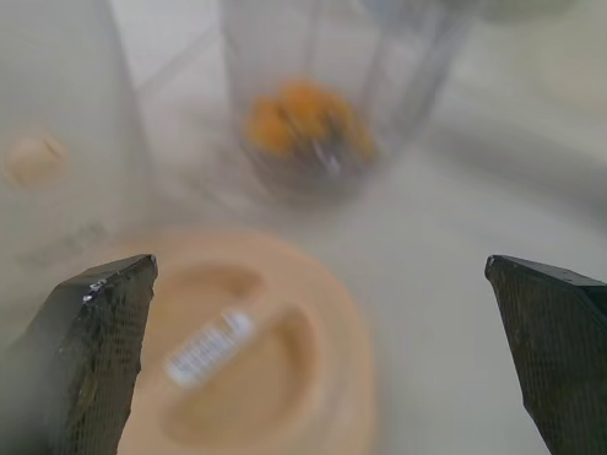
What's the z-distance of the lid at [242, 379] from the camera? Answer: Around 182 millimetres
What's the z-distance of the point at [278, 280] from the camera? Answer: Around 208 millimetres
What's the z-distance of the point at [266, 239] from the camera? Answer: Around 224 millimetres
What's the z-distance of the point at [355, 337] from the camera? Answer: Around 198 millimetres
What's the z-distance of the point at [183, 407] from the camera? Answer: Around 169 millimetres
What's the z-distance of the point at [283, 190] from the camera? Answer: Around 276 millimetres
